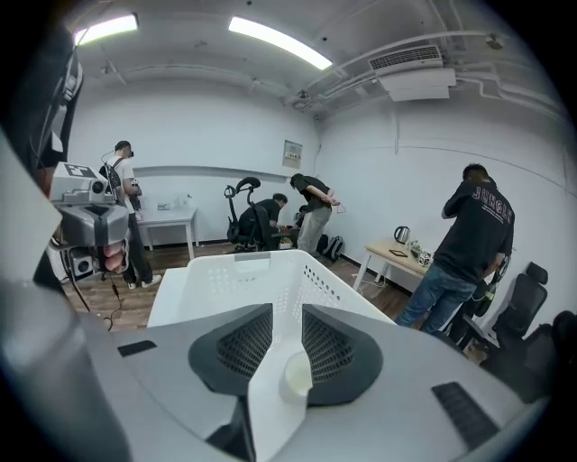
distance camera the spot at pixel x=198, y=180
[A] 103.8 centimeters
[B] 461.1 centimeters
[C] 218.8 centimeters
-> [C]
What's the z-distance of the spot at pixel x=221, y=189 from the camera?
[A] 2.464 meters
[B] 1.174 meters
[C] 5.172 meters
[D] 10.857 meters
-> [A]
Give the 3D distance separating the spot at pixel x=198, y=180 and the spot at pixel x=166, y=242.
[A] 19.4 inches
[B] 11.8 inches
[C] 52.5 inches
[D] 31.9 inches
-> [C]
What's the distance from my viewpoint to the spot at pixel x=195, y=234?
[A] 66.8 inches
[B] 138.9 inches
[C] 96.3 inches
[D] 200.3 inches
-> [C]
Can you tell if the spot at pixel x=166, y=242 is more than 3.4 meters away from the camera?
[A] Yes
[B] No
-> [B]
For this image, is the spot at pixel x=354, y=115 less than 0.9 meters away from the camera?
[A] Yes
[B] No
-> [B]
